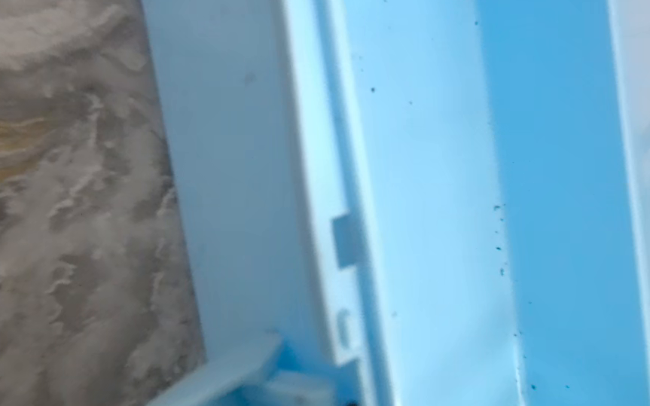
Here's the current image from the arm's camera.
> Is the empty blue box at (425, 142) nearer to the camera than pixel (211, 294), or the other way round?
Pixel (211, 294)
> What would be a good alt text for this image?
Blurry close-up of a speckled light blue plastic object beside a marbled brown-grey surface.
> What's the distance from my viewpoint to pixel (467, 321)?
7.6 in
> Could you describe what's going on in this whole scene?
This is a close, slightly blurry view of a light blue plastic object with raised edges, a small notch and a rounded bump. Small dark specks are scattered over its surface. To the left is a brown and grey surface with a marbled pattern.
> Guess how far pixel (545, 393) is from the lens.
8.0 in
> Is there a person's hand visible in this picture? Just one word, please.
No
